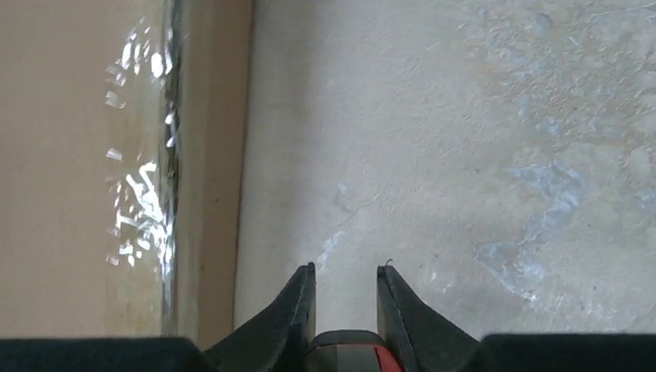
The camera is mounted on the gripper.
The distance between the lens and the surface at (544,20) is 0.181 meters.
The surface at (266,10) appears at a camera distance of 0.211 meters.
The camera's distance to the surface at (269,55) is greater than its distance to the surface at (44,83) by 0.042 meters.
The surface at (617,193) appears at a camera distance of 0.186 meters.
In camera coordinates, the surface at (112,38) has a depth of 0.162 meters.
